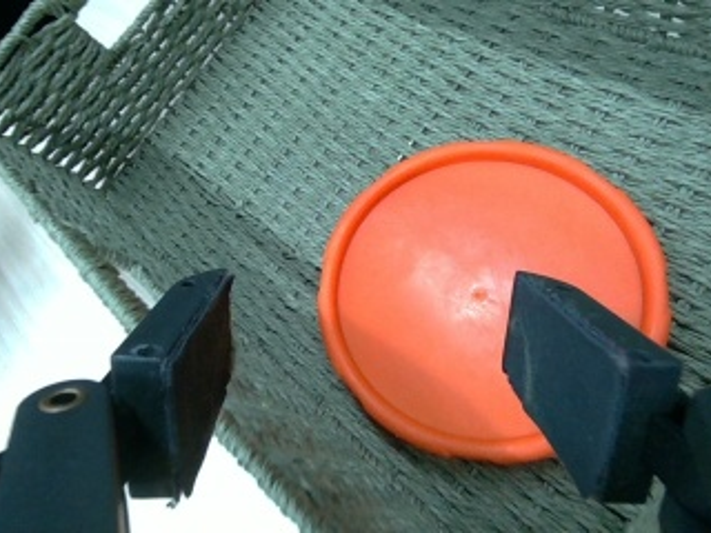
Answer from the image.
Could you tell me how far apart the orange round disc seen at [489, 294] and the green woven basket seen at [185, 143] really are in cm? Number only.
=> 24.6
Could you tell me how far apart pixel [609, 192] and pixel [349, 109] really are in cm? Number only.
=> 16.2
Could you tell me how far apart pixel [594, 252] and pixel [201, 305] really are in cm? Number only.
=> 18.3
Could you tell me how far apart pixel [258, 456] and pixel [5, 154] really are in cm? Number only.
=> 22.3
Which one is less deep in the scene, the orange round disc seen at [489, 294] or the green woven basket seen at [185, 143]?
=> orange round disc
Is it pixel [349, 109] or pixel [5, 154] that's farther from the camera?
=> pixel [349, 109]
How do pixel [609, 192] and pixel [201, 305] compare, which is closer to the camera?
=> pixel [201, 305]
